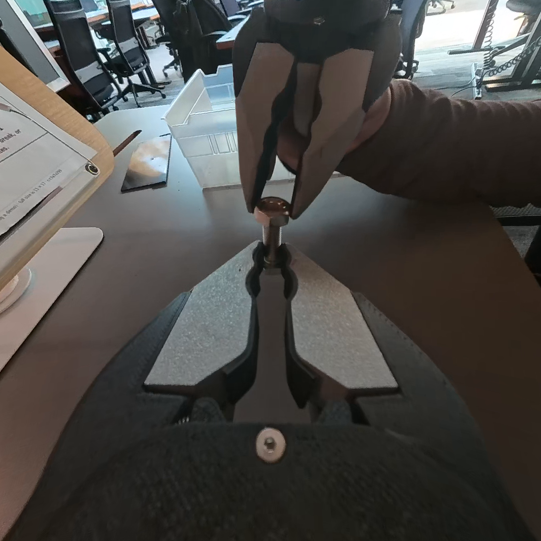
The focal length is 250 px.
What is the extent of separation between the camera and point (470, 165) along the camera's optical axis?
0.245 meters

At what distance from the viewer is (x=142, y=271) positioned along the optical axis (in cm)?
28.5

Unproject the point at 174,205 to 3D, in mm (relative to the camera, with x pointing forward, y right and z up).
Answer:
(359, -136, 92)

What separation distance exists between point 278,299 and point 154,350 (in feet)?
0.549

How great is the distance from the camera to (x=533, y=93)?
209.4 centimetres

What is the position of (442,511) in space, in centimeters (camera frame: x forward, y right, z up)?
(4.2, 2.8, -4.0)

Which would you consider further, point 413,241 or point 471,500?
point 413,241

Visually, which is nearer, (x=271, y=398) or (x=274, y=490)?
(x=274, y=490)

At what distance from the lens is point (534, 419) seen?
155mm

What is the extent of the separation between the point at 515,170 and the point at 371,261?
162 millimetres

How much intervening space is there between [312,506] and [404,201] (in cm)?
32.1

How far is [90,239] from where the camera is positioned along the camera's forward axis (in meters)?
0.330

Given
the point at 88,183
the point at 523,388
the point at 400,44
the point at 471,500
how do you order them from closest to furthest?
the point at 471,500 → the point at 400,44 → the point at 523,388 → the point at 88,183

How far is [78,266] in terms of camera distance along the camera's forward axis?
11.80 inches

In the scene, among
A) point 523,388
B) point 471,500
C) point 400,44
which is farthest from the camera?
point 523,388

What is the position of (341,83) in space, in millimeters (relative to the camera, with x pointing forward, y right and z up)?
(129, 36, 96)

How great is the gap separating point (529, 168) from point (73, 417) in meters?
0.367

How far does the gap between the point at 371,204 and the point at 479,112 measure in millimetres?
122

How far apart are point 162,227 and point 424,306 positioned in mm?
307

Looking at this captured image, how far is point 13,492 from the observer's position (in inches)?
6.69

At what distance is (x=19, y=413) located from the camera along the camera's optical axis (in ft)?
0.665

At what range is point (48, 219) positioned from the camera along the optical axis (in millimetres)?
212

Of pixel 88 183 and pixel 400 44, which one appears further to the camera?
pixel 88 183
